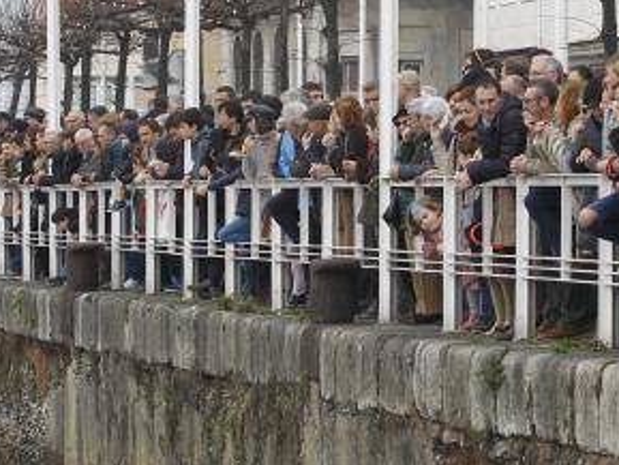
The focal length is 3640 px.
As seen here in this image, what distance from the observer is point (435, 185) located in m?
19.1

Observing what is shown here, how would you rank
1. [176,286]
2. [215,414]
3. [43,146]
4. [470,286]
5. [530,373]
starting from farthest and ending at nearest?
1. [43,146]
2. [176,286]
3. [215,414]
4. [470,286]
5. [530,373]

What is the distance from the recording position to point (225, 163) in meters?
24.0

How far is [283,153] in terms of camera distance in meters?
23.2

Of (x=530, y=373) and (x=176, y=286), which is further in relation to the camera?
(x=176, y=286)

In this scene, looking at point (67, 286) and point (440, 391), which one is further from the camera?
point (67, 286)

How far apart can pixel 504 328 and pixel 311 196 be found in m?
4.86

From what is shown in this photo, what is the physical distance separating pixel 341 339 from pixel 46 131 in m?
14.1

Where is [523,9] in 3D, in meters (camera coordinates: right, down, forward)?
(3.77, -3.92, 63.98)

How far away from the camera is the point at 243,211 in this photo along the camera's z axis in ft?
76.8

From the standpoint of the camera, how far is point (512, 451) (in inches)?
615

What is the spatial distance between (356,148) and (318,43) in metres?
57.1

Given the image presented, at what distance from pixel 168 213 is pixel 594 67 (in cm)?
633

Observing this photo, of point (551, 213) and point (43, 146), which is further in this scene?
point (43, 146)

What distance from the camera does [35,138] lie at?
32.1m

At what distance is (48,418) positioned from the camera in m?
26.7

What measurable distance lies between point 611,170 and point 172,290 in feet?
32.7

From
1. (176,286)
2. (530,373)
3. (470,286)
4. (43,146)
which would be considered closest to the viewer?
(530,373)

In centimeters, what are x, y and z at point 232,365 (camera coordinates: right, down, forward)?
(-45, 77, 2111)

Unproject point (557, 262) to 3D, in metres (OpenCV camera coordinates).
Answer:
(1.14, 0.14, 16.67)

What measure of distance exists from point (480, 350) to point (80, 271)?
10.7 metres

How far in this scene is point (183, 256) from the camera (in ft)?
80.7

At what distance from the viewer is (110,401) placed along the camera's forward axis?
24.5 metres
